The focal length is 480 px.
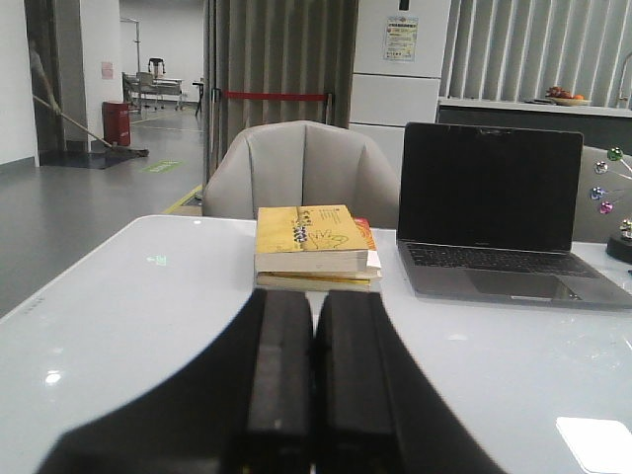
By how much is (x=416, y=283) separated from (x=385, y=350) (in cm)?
59.2

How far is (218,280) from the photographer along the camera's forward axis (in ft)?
2.164

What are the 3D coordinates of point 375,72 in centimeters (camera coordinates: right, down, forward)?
(38.6, -93.4, 318.4)

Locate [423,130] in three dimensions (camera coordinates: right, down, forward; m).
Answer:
(0.179, -0.142, 0.818)

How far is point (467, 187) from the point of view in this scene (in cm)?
83.0

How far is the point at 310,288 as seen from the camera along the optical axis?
643 mm

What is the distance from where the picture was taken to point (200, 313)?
1.866 feet

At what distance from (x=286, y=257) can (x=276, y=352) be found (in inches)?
20.29

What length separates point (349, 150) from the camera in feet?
3.949

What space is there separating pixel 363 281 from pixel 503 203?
335 millimetres

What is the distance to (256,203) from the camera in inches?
45.79

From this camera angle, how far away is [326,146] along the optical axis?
1.211 metres

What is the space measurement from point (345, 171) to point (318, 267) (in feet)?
2.022

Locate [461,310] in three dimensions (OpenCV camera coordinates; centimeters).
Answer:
(18.4, 12.1, 61.8)

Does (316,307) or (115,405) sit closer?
(115,405)

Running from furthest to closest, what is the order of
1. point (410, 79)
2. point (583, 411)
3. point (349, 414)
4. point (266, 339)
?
point (410, 79), point (583, 411), point (266, 339), point (349, 414)

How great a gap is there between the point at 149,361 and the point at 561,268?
620 millimetres

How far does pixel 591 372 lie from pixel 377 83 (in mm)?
2890

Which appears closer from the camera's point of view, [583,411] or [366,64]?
[583,411]

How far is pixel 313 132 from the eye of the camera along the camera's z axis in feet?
4.017

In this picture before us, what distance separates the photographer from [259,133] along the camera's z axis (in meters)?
1.180

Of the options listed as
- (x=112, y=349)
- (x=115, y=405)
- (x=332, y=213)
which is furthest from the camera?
(x=332, y=213)

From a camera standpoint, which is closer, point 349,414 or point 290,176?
point 349,414
